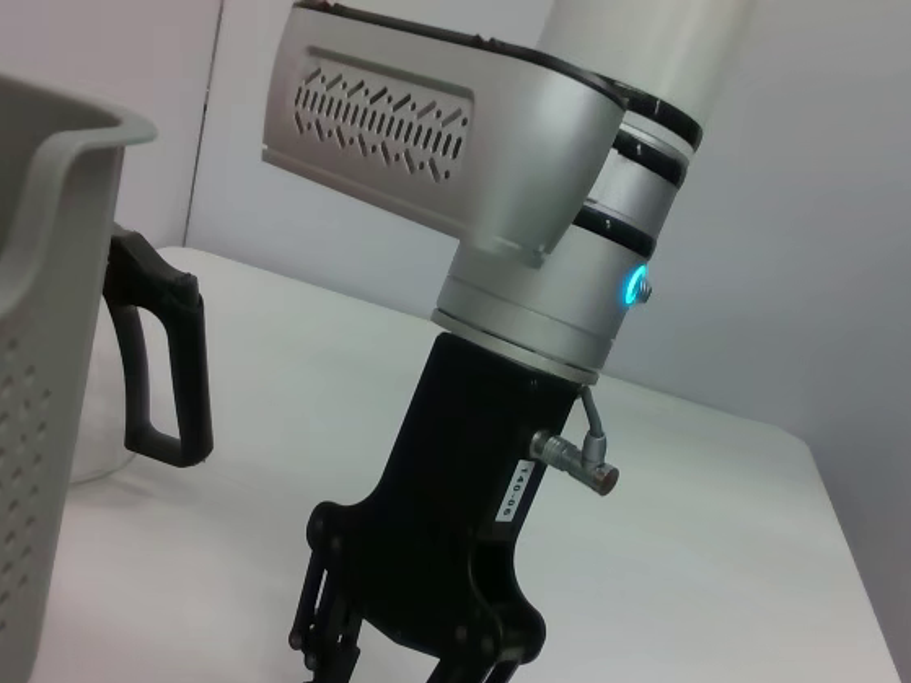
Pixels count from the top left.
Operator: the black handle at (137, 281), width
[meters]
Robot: ~0.039 meters.
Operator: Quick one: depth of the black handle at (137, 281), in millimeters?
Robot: ~443 millimeters.
